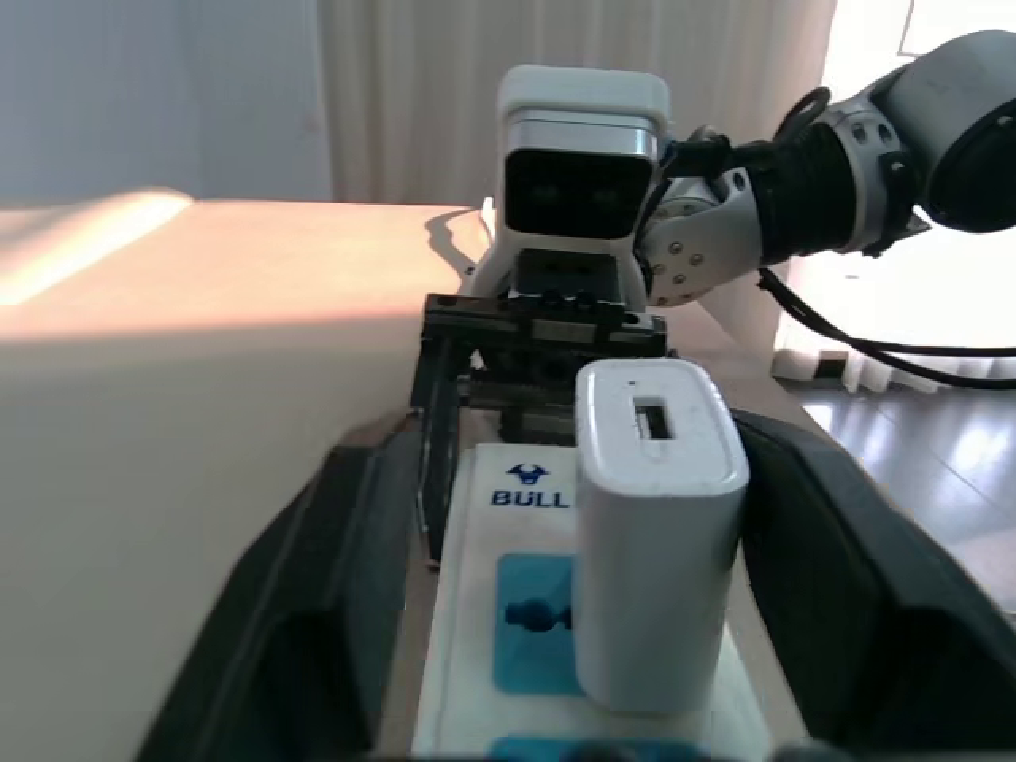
width (the white charger) (cm) = 2.1
the white charger overall length (cm) = 5.5
